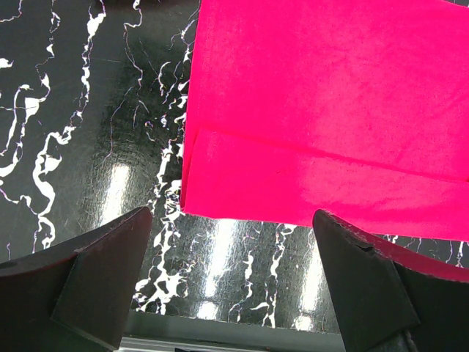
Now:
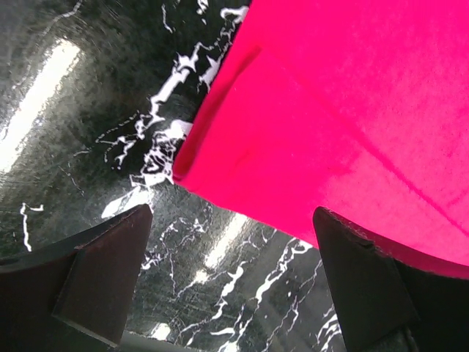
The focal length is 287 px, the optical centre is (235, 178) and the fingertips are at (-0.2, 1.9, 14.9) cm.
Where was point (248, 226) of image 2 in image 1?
[242, 226]
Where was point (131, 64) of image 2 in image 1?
[141, 163]
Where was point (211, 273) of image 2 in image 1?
[231, 264]
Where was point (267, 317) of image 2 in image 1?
[288, 288]
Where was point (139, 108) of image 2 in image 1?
[152, 182]
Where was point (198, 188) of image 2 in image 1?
[196, 210]
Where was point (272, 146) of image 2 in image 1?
[232, 173]
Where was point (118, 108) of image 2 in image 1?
[142, 186]
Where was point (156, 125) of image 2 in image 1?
[164, 187]
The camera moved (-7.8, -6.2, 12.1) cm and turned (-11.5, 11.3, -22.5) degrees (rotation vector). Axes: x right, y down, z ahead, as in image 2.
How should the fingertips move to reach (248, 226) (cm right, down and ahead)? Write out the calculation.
In image 1: (242, 226)
Lens distortion: small
Corrected for the turn = (242, 226) rotated by (11.5, -11.3, 22.5) degrees = (179, 157)
Parallax in x = 179 − 248 = -69 px
Pixels from centre = 179 − 235 = -56 px
Depth = (focal length × move right − pixels from centre × move ahead) ÷ parallax = (287 × (-7.8) − (-56) × 12.1) ÷ (-69) = (-2238.6 − (-677.6)) ÷ (-69) = -1561 ÷ (-69) = 22.6 cm
Right of the camera = (x − centre x) × depth ÷ focal length = (248 − 235) × 22.6 ÷ 287 = 1.0 cm
Down from the camera = (y − centre y) × depth ÷ focal length = (226 − 178) × 22.6 ÷ 287 = 3.8 cm
Offset = (right, down, depth) − fingertips = (1.0, 3.8, 22.6) − (-0.2, 1.9, 14.9) = (1.2, 1.9, 7.7) cm
Would closing now pinch that exact spot? no
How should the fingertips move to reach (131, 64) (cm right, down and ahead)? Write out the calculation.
In image 1: (141, 163)
Lens distortion: small
Corrected for the turn = (141, 163) rotated by (11.5, -11.3, 22.5) degrees = (96, 49)
Parallax in x = 96 − 131 = -35 px
Pixels from centre = 96 − 235 = -139 px
Depth = (focal length × move right − pixels from centre × move ahead) ÷ parallax = (287 × (-7.8) − (-139) × 12.1) ÷ (-35) = (-2238.6 − (-1681.9)) ÷ (-35) = -556.7 ÷ (-35) = 15.9 cm
Right of the camera ≈ -5.9 cm
Down from the camera ≈ -6.5 cm
Offset = (right, down, depth) − fingertips = (-5.9, -6.5, 15.9) − (-0.2, 1.9, 14.9) = (-5.7, -8.4, 1.0) cm
Would closing now pinch that exact spot? no
